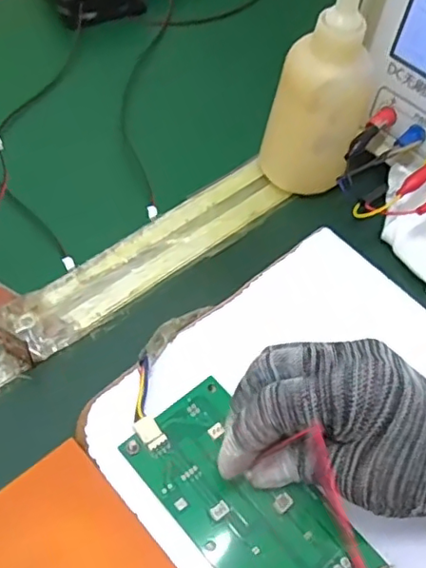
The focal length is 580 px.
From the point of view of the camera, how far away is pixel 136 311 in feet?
1.185

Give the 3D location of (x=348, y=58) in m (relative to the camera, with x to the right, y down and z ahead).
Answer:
(0.081, -0.134, 0.358)

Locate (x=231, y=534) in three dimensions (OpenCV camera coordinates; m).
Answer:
(0.009, 0.122, 0.272)

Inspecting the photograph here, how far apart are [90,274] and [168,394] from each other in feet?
0.353

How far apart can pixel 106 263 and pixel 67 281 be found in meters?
0.028

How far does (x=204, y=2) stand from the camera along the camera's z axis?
55.9 cm

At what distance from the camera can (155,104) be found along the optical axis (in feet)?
1.814

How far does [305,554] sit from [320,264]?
0.177m

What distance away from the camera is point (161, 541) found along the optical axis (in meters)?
0.267

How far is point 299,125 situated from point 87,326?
19.1cm

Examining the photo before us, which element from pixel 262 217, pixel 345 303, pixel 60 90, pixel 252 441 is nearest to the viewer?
pixel 252 441

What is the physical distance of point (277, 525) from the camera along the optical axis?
27.5 centimetres

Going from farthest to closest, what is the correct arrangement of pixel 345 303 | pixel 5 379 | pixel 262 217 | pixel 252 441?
pixel 262 217 > pixel 345 303 > pixel 5 379 > pixel 252 441

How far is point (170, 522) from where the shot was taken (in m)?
0.273

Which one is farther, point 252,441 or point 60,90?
point 60,90

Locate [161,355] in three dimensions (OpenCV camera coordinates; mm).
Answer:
(-29, 40, 321)

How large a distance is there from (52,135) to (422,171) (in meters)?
0.320

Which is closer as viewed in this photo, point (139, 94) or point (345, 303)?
point (345, 303)

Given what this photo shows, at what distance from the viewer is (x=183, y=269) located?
1.258 feet

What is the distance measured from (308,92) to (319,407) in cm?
21.5

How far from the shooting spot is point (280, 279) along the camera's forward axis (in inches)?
14.27

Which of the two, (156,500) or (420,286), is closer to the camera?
(156,500)

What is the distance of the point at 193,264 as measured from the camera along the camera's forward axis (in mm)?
386
